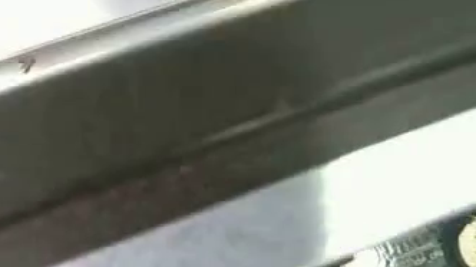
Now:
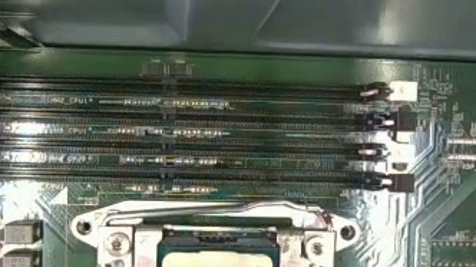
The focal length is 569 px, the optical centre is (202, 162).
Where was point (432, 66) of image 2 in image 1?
hidden
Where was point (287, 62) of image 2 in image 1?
hidden
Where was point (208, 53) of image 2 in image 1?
hidden
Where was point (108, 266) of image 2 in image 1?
out of view
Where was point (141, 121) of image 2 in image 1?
out of view
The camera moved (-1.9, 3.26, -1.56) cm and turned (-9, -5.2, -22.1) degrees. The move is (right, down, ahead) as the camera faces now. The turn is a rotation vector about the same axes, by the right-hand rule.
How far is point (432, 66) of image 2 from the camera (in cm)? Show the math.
Match in image 1: hidden, so can't triangulate
Depth by eye ≈ 21.0 cm
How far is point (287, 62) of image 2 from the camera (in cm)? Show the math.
Match in image 1: hidden, so can't triangulate
Depth by eye ≈ 20.6 cm
